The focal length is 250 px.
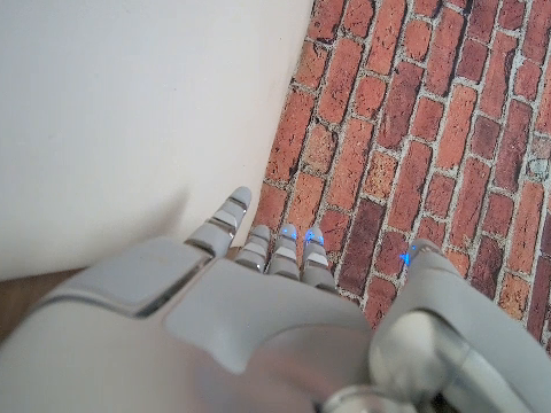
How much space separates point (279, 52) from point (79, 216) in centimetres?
34.3

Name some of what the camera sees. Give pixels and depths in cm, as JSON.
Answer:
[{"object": "foam", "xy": [87, 115], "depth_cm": 11.6}]

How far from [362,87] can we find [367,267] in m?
0.354

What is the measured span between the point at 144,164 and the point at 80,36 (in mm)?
64

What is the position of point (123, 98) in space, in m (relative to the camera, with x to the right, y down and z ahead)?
(-0.069, -0.046, 0.131)

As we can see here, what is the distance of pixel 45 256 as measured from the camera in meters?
0.117

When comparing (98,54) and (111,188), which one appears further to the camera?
(111,188)

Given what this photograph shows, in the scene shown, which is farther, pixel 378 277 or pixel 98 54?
pixel 378 277

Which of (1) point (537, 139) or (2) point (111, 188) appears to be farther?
(1) point (537, 139)

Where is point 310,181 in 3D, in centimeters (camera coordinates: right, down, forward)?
(7.5, -4.7, 52.4)

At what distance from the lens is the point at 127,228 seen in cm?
16.0

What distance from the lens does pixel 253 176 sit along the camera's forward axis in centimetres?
41.9

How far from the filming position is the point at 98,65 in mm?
114

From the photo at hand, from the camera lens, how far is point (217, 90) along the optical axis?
22.2 cm

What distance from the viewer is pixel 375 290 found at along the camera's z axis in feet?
1.627

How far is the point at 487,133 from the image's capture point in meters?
0.508

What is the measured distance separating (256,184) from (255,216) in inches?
3.32

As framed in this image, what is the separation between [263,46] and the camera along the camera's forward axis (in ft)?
1.002
